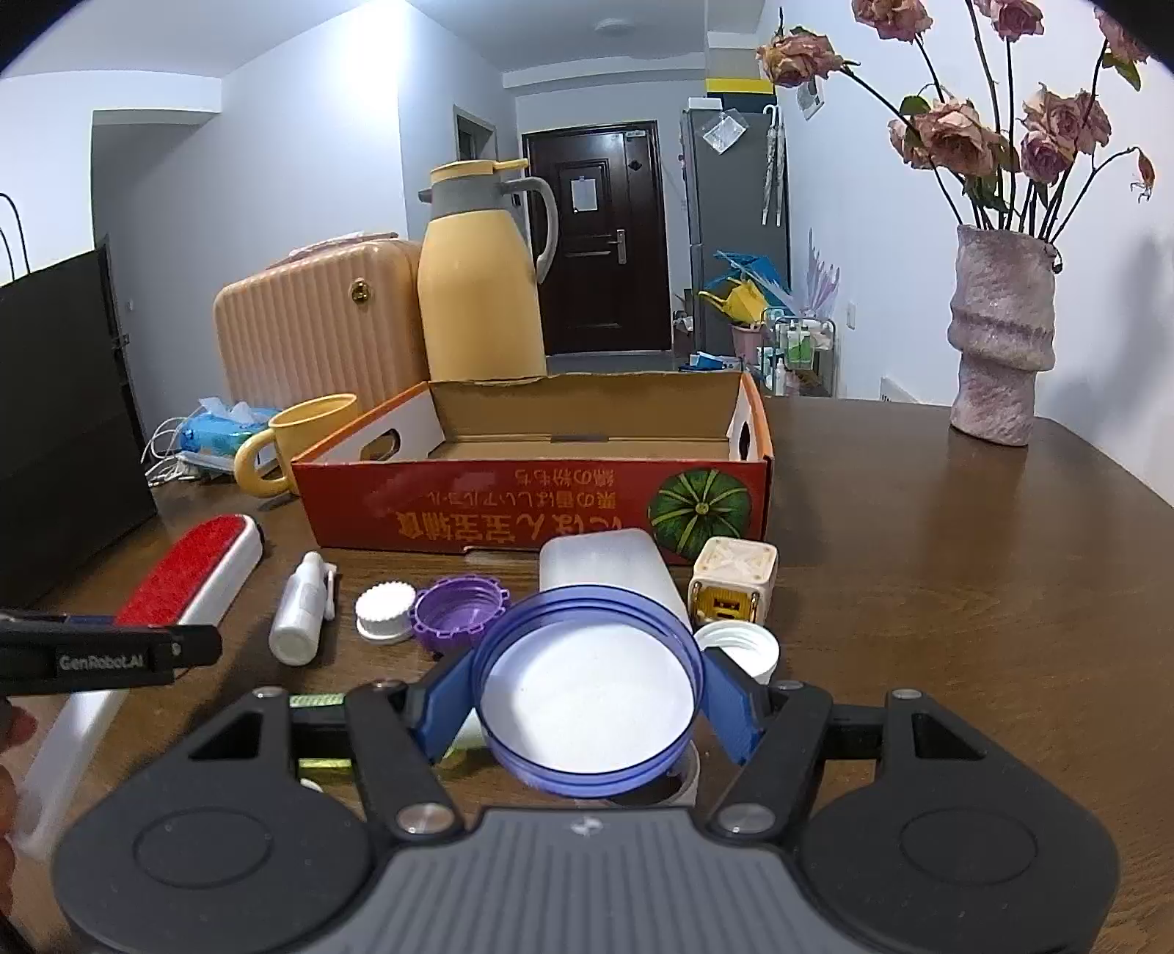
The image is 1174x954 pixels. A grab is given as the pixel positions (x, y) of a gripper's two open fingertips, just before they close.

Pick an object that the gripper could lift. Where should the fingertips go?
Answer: [[266, 621], [359, 605]]

